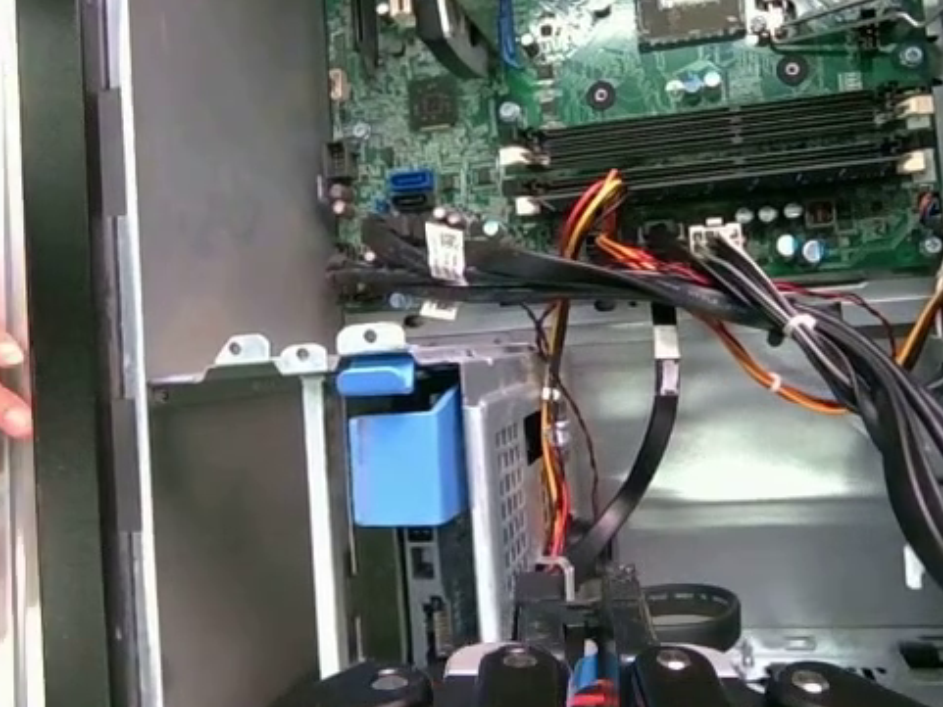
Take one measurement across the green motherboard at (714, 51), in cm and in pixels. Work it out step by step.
Physical size: about 24.4 cm
Edges: (330, 51), (934, 51)
Apparent size = 934 - 330 = 604 px
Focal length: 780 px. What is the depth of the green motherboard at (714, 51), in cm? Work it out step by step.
Distance from the camera = focal length * physical size / apparent size = 780 * 24.4 / 604 = 31.5 cm
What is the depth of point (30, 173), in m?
0.19
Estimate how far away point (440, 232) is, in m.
0.24
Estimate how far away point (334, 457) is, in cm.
19.0
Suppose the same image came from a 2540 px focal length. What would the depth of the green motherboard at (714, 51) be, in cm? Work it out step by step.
Distance from the camera = focal length * physical size / apparent size = 2540 * 24.4 / 604 = 102.6 cm
